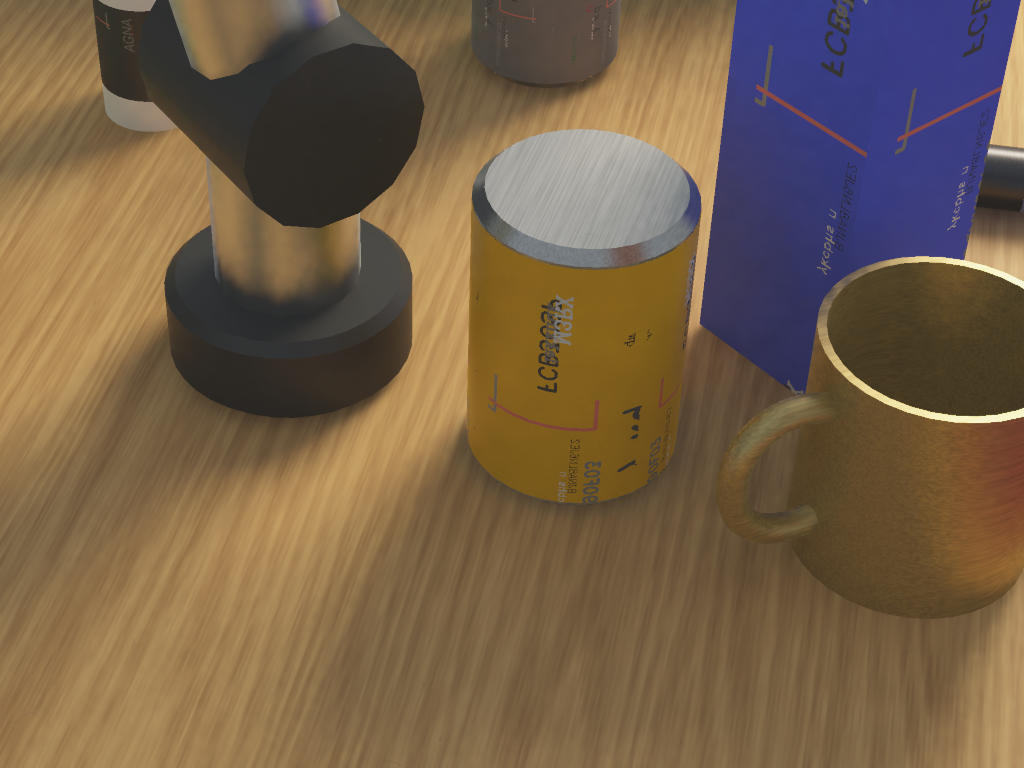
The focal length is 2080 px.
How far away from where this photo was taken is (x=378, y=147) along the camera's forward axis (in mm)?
689

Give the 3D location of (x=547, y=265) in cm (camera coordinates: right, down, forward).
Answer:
(1.1, -3.7, 64.2)

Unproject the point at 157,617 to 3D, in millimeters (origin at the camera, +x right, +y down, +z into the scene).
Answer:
(-114, 75, 667)

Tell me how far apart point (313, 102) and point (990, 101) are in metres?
0.232

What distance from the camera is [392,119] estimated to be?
2.250ft

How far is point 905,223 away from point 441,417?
0.580ft

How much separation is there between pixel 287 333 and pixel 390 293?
0.138ft

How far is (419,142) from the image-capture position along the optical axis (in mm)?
875

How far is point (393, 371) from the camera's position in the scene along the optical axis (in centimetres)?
75.2

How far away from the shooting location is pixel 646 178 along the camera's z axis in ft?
2.198

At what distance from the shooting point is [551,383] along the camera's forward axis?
673 millimetres

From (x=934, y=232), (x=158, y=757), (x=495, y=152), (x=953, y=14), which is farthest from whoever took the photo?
(x=495, y=152)

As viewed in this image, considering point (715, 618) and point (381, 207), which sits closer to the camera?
point (715, 618)

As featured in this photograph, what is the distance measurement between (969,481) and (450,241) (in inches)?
10.38

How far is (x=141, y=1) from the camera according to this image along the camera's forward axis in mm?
834

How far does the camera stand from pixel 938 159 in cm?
70.8

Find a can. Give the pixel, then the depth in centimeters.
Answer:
(579, 314), 65.2 centimeters

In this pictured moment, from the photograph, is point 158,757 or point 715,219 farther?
point 715,219
